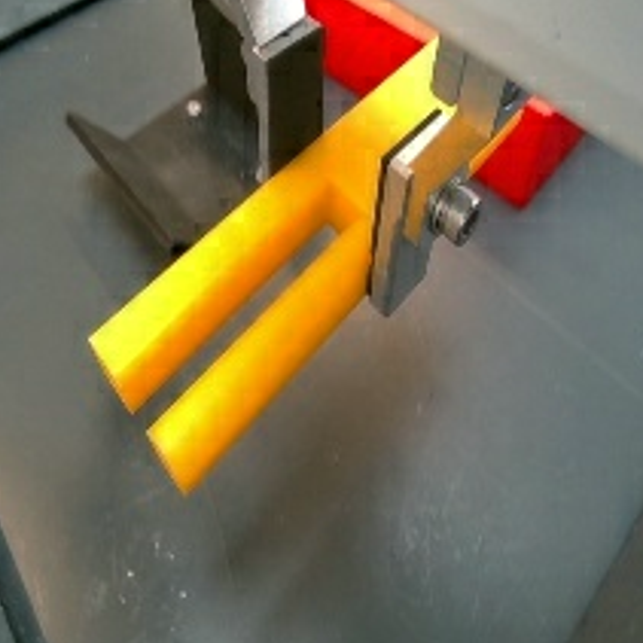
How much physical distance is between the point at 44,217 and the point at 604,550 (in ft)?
1.08

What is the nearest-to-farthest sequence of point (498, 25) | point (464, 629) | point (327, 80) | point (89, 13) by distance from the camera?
point (498, 25), point (464, 629), point (327, 80), point (89, 13)

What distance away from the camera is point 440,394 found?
0.23m

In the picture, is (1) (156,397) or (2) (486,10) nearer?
(2) (486,10)

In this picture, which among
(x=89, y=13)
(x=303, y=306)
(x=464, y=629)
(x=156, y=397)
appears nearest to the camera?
(x=303, y=306)

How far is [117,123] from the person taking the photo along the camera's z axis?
0.34 metres

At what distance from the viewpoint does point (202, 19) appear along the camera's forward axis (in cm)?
31.0

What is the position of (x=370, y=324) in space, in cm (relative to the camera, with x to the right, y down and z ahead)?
(2.5, 0.1, 25.0)

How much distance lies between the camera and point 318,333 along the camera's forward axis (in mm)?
128

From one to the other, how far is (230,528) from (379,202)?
0.439 ft

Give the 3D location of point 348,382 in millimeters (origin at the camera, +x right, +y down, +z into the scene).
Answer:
(13, 22, 234)

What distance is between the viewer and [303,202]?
0.459 feet

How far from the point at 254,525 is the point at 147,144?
210 millimetres

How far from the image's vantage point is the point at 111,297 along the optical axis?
264mm

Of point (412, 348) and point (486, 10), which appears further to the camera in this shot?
point (412, 348)

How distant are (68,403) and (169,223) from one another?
0.08 metres

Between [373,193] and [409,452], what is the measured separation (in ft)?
0.35

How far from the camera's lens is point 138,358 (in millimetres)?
114

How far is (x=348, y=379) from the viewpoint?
23.5 centimetres

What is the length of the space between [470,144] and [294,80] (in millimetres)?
51

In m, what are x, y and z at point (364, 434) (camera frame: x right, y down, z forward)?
(0.020, 0.039, 0.221)

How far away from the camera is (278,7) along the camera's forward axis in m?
0.13

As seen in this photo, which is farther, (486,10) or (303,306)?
(303,306)
